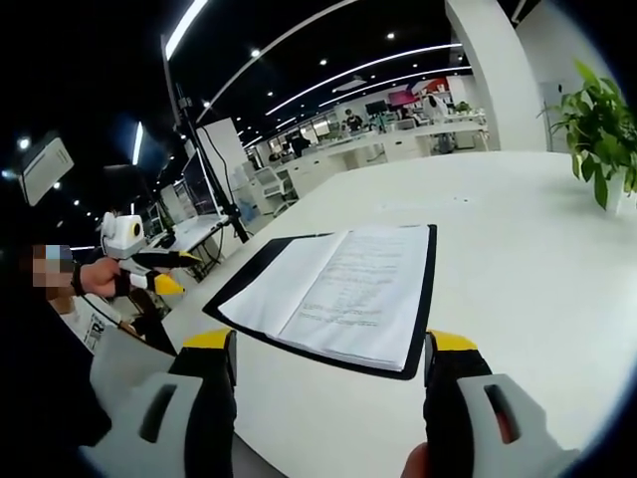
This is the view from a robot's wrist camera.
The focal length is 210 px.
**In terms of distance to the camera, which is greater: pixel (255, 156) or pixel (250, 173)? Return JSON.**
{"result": "pixel (255, 156)"}

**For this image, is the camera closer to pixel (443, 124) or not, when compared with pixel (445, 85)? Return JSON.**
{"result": true}

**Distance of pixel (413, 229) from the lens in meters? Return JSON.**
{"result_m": 0.41}

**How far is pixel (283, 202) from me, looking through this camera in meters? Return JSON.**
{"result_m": 3.56}

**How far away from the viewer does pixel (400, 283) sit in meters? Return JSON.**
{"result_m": 0.29}

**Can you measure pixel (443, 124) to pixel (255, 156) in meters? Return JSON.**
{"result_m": 4.50}

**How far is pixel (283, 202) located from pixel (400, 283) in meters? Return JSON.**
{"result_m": 3.46}

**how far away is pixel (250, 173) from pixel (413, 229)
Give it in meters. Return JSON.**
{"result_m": 3.87}

